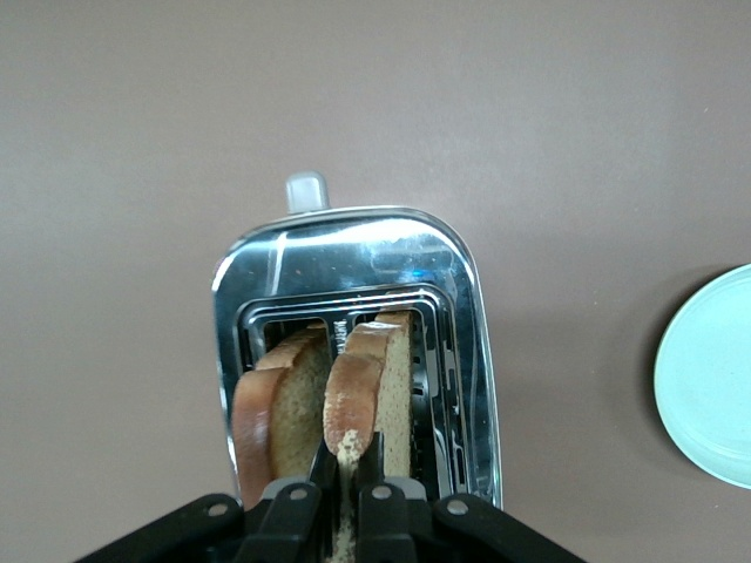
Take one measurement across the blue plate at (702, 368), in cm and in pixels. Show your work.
True size: about 15.7 cm
Edges: (702, 289), (702, 468)
Apparent size = 468 - 289 = 179 px
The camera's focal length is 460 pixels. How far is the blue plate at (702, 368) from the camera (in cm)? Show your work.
Depth = focal length * true size / apparent size = 460 * 15.7 / 179 = 40.3 cm
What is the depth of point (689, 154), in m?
0.382
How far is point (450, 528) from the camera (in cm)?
10.3
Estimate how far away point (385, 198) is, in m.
0.415
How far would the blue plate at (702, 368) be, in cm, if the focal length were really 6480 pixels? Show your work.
Depth = focal length * true size / apparent size = 6480 * 15.7 / 179 = 568.4 cm
